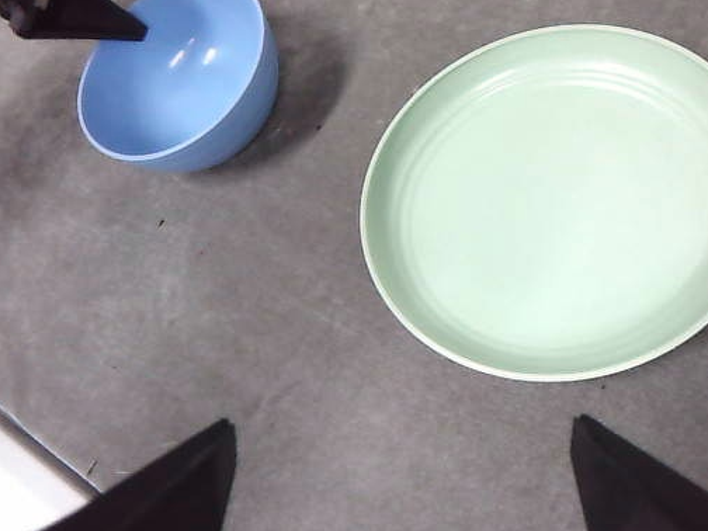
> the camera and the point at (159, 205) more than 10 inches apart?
yep
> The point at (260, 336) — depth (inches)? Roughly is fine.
14 inches, roughly.
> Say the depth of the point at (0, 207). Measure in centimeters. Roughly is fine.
Estimated at 49 centimeters.
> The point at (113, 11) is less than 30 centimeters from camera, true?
nope
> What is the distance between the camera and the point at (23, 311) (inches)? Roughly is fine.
Looks like 17 inches.
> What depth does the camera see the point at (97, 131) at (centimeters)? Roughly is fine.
It's roughly 41 centimeters from the lens.
